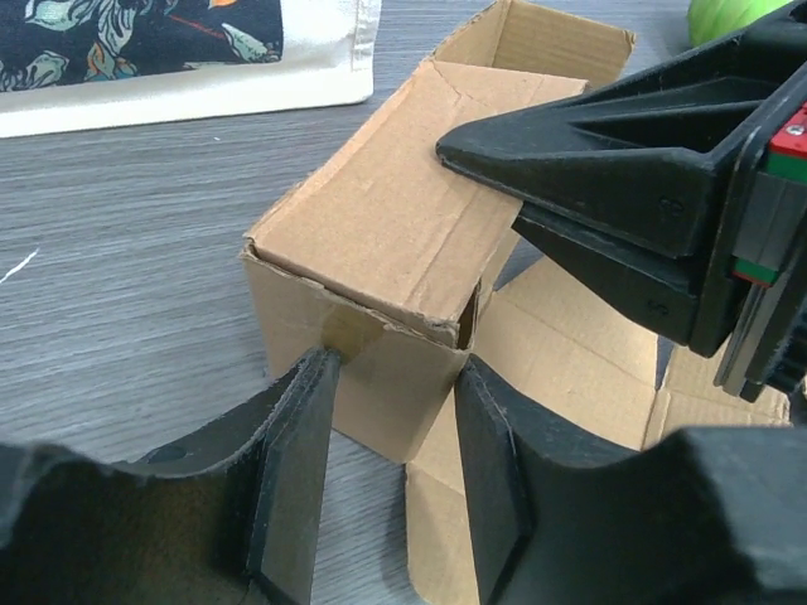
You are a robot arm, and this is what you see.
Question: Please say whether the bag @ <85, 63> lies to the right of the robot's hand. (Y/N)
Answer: N

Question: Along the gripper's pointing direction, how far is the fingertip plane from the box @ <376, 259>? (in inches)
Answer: 0.2

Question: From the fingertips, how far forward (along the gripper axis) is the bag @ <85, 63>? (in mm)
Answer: 136

